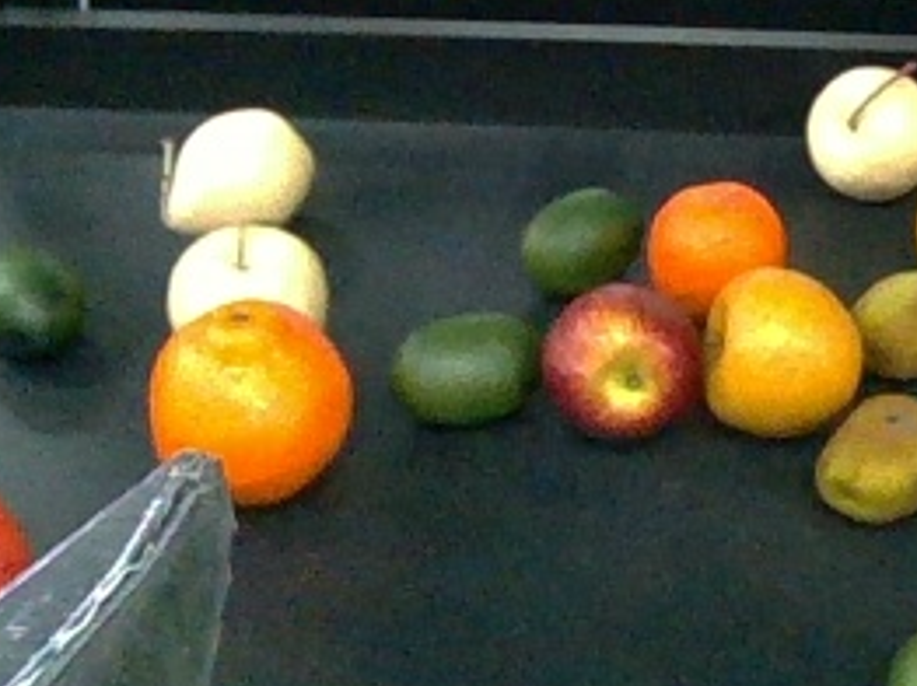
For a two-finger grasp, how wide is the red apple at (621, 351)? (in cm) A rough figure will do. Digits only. 8
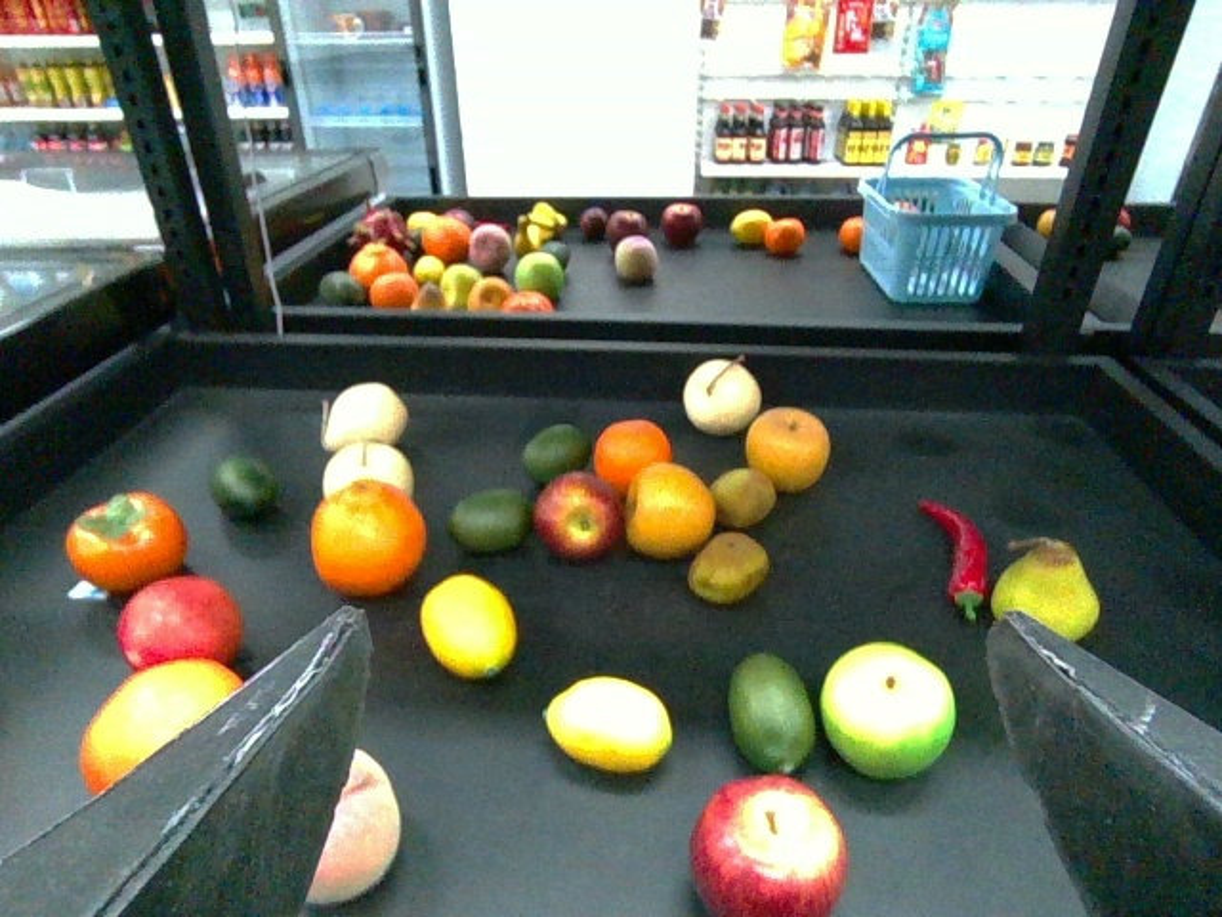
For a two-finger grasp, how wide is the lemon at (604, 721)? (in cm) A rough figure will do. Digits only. 8
